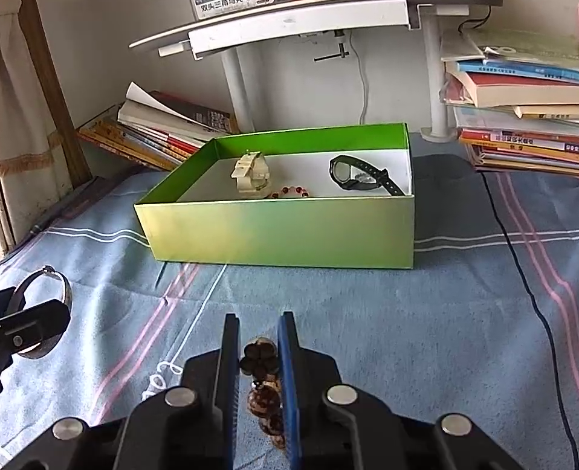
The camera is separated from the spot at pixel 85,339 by 30.5 centimetres.
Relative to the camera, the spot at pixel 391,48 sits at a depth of 58.3 centimetres.
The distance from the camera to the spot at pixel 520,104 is 35.8 centimetres.
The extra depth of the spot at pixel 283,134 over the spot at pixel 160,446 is 43.1 centimetres.
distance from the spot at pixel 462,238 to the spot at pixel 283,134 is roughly 27.3 centimetres
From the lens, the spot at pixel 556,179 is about 38.8 centimetres away.
